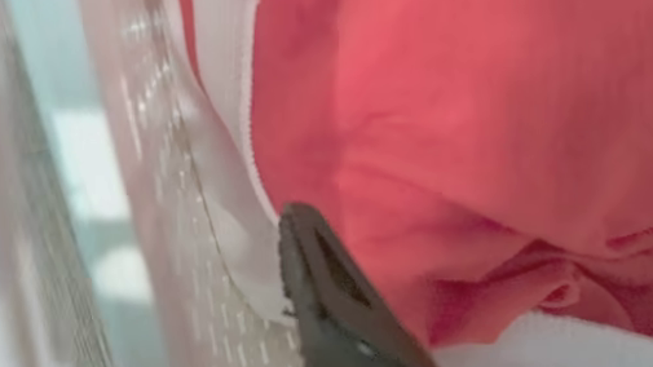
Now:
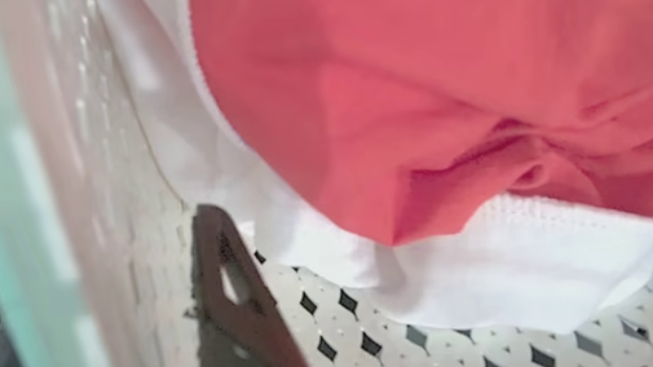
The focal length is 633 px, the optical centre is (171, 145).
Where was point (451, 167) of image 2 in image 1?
moved
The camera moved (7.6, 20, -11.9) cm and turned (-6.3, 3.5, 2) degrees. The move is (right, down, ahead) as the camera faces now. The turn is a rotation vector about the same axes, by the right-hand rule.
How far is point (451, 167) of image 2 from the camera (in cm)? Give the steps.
Same point in image 1: it moved, so can't triangulate
Depth ~ 16.7 cm
